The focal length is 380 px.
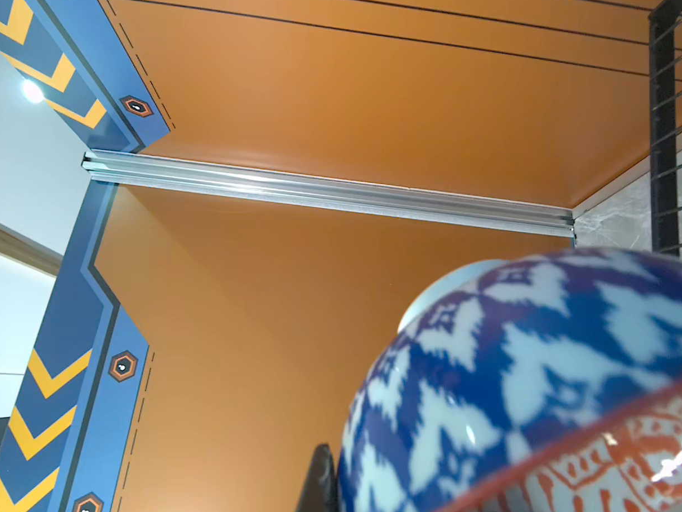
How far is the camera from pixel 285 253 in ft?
2.364

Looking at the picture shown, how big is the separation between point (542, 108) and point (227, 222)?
1.839ft

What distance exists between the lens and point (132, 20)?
449 mm

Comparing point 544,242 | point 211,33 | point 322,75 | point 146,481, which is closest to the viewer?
point 211,33

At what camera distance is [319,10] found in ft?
1.349

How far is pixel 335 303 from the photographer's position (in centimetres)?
69.8

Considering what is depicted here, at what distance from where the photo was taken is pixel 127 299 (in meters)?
0.675

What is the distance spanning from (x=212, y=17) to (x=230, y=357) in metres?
0.480

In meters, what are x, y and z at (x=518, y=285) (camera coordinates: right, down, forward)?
(0.032, 0.005, 0.067)

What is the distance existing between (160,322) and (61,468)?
240 millimetres

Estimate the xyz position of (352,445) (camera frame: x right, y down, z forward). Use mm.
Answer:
(2, 35, 76)

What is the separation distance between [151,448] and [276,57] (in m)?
0.583

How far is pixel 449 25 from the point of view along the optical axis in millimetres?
411

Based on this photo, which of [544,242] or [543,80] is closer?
[543,80]

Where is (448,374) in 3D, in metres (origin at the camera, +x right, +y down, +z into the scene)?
(0.018, 0.018, 0.062)

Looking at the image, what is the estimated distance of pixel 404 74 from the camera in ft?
1.580

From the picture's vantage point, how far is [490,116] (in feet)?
1.751

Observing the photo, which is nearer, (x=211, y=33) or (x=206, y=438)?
(x=211, y=33)

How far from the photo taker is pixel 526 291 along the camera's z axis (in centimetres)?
6.5

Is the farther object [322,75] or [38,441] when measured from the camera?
[38,441]

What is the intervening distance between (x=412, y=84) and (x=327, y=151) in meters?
0.203

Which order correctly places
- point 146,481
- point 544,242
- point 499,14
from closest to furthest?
point 499,14, point 146,481, point 544,242

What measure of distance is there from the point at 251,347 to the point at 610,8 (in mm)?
650
